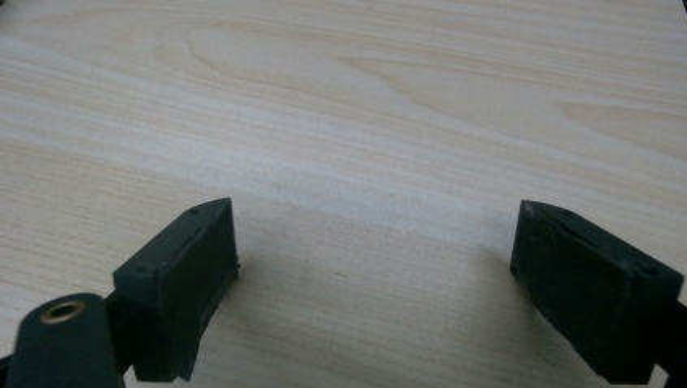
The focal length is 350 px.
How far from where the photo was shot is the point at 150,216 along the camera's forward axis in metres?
0.112

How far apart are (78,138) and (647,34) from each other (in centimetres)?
23.8

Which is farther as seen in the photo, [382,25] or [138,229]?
[382,25]

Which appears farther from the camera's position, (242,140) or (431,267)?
(242,140)

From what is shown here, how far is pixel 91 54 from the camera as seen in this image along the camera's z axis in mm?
148

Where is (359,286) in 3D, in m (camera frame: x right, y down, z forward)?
(0.005, 0.027, 0.102)

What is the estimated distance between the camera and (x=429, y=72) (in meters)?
0.144

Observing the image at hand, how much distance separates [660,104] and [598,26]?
4.7 cm

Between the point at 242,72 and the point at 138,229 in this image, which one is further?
the point at 242,72

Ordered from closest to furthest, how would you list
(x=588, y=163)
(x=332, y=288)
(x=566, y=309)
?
(x=566, y=309) → (x=332, y=288) → (x=588, y=163)

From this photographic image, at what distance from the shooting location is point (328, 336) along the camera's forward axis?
96 mm

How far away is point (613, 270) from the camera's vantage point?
0.204ft

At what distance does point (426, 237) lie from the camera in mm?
110

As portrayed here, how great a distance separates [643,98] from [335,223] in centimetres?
13.3

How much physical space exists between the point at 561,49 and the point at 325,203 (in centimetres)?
12.5

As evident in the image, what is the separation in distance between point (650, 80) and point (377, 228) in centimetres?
13.2

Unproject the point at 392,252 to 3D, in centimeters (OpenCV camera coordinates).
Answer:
(1.5, 1.8, 10.8)

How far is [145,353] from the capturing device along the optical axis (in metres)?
0.061

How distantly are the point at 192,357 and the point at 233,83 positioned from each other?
0.348ft

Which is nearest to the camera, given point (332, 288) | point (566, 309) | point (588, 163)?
point (566, 309)

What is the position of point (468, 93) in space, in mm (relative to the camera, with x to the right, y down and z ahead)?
(49, -40, 139)

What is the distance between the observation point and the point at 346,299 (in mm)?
101

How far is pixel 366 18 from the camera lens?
0.160m
